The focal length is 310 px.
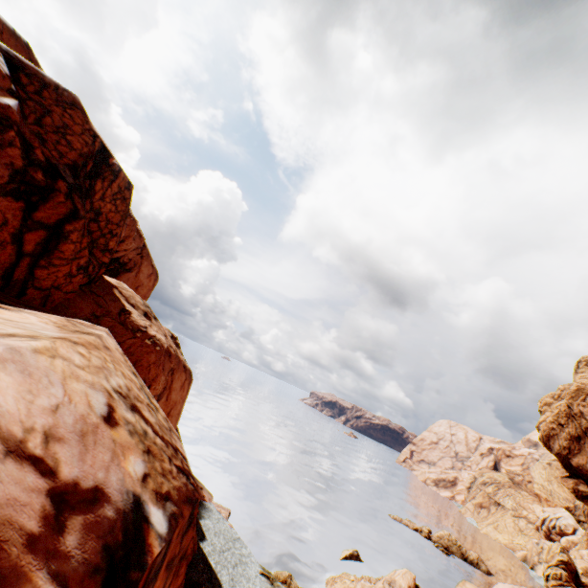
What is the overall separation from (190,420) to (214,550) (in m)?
41.3

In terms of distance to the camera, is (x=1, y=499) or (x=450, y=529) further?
(x=450, y=529)

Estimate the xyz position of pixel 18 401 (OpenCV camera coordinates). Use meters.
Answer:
(-3.30, 1.30, 3.63)

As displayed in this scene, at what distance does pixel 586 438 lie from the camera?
40.2 meters

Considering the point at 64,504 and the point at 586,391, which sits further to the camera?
the point at 586,391

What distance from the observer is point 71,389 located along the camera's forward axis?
4630 millimetres

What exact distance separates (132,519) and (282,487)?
5336 centimetres

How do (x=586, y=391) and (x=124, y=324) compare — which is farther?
(x=586, y=391)

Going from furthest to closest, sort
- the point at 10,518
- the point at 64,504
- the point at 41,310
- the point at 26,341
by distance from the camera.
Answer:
the point at 41,310 > the point at 26,341 > the point at 64,504 > the point at 10,518

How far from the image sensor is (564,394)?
157ft

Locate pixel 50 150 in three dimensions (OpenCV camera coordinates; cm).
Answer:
(-842, -492, 1061)

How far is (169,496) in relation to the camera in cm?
488

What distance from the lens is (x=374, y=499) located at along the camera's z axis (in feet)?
215

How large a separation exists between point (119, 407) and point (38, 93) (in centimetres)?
1207

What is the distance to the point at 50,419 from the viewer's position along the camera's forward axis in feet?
12.7

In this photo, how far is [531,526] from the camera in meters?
78.3

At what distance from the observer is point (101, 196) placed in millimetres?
14347

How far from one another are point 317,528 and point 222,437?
27656mm

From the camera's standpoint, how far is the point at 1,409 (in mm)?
3274

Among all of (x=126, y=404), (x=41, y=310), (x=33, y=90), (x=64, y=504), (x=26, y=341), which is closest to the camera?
(x=64, y=504)

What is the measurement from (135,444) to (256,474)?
172 ft

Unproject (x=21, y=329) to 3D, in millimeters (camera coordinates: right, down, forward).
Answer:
(-4575, 613, 5098)

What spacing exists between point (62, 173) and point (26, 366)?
9639 millimetres
